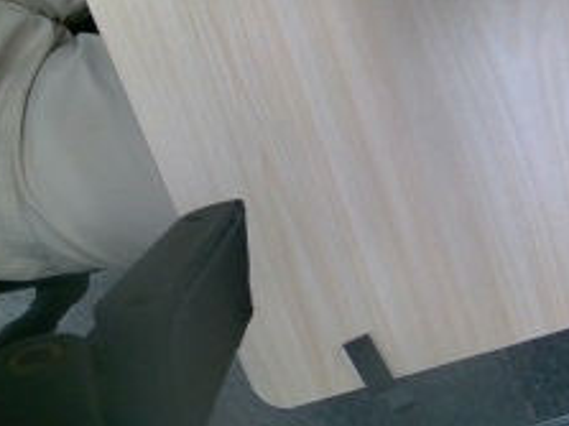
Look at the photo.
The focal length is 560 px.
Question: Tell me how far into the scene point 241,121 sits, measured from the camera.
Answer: 36.0cm

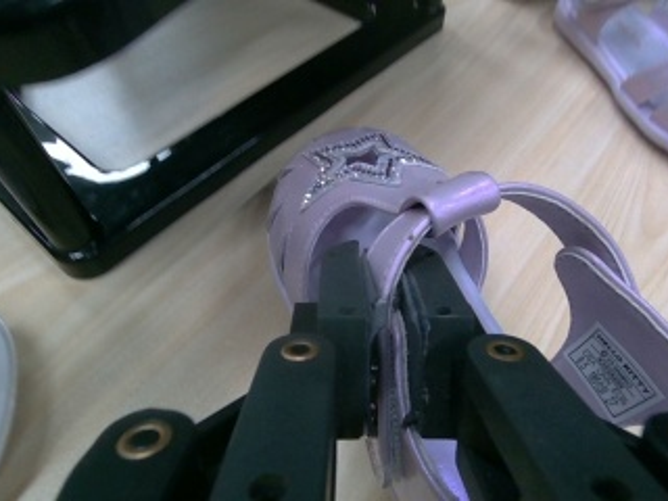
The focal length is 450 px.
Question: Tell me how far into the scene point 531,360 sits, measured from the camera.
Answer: 6.8cm

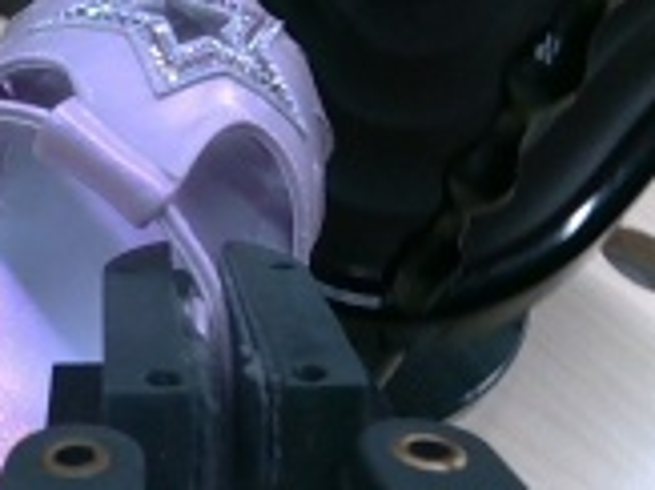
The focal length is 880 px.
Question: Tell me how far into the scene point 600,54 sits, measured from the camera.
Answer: 29.1cm

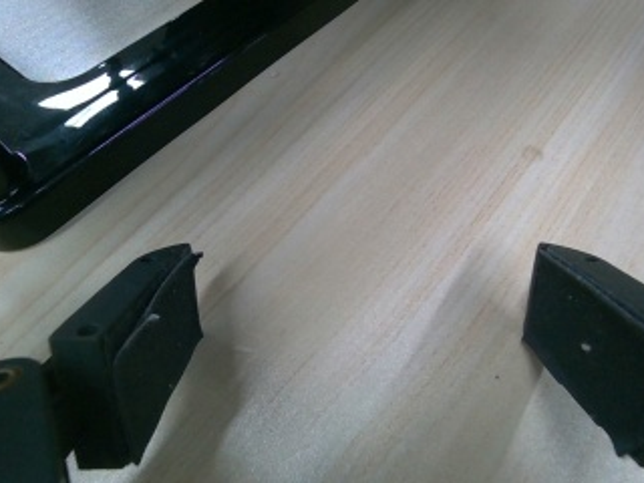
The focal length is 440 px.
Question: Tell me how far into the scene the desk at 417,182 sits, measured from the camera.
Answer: 12.5cm

